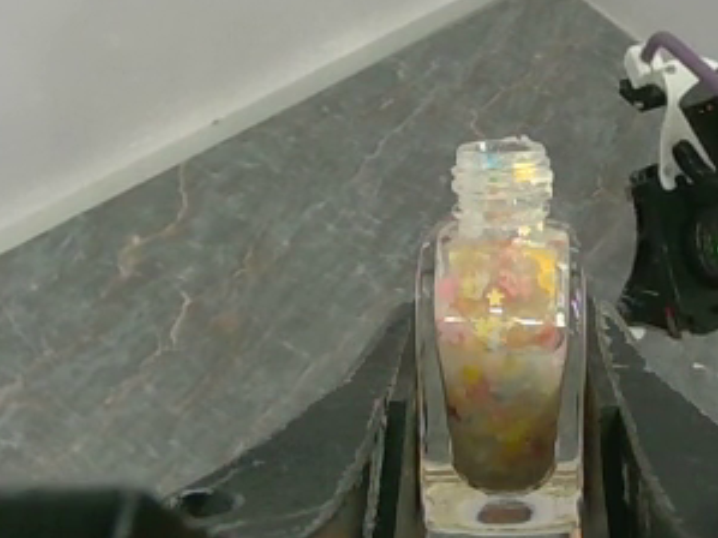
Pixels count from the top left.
Q1. How far is the point at (x=147, y=130) beyond the point at (x=476, y=519) as seen from the camera? Answer in a sentence.
A1. The range offset of the point at (x=147, y=130) beyond the point at (x=476, y=519) is 63.6 cm.

Q2. i need the depth for the point at (x=27, y=433)
Answer in a sentence.
A2. From the viewpoint of this photo, the point at (x=27, y=433) is 62.8 cm away.

Q3. Could you estimate how far the point at (x=238, y=39) is from the camera? Answer in a sentence.
A3. The point at (x=238, y=39) sits 74.8 cm from the camera.

Q4. Range to the point at (x=443, y=126)? Answer in a sentence.
A4. In this image, the depth of the point at (x=443, y=126) is roughly 78.8 cm.

Q5. what is distance of the point at (x=224, y=452) to the camera
Answer in a sentence.
A5. The distance from the camera to the point at (x=224, y=452) comes out to 62.3 cm.

Q6. distance the point at (x=238, y=39) and the point at (x=224, y=452)
Answer in a sentence.
A6. Between the point at (x=238, y=39) and the point at (x=224, y=452), the distance is 32.0 cm.

Q7. the depth at the point at (x=402, y=426)? Answer in a sentence.
A7. The z-distance from the camera to the point at (x=402, y=426) is 11.8 cm.

